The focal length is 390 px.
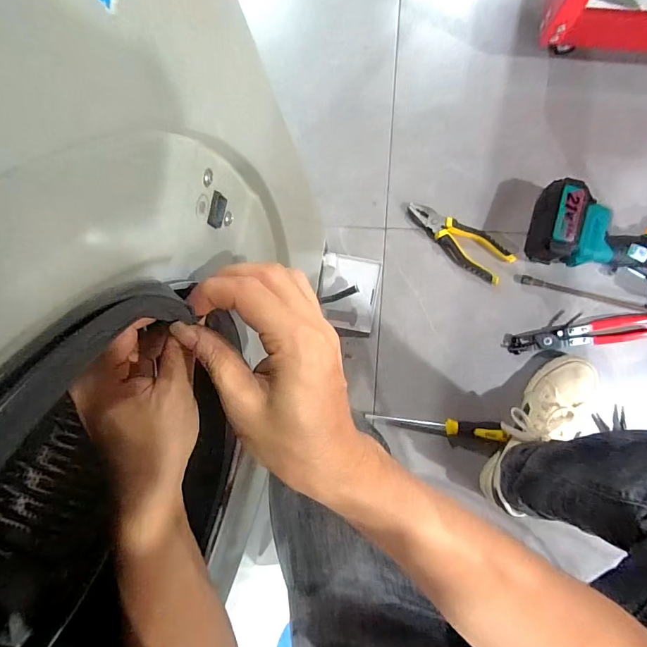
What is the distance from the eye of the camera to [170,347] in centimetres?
23.2

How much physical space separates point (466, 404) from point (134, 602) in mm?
535

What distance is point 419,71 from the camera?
0.64 meters

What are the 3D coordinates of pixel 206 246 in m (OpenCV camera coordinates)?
(-0.067, -0.044, 0.228)

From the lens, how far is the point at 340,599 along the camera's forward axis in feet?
1.19

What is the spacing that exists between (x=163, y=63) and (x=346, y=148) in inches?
22.53

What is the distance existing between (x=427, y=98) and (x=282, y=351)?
0.61m

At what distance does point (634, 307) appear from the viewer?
58.8 centimetres

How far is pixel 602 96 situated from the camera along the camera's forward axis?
23.65 inches

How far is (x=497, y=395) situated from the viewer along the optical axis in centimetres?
63.1

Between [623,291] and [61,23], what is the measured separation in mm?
739

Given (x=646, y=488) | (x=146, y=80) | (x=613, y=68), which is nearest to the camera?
(x=146, y=80)

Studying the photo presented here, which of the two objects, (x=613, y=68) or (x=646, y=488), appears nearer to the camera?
(x=646, y=488)

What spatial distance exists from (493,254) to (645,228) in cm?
21.2

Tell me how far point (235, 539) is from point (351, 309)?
36.8 centimetres

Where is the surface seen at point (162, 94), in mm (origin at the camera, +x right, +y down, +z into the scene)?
(-52, -74, 132)

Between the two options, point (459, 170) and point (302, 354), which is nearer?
point (302, 354)

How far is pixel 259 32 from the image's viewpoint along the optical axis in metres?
0.65

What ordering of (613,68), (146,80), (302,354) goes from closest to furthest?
(146,80)
(302,354)
(613,68)

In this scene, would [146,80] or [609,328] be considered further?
[609,328]

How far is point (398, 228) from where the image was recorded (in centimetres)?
65.1

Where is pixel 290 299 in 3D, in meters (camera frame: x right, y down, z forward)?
(-0.017, -0.012, 0.207)

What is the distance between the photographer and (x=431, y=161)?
63.7 centimetres
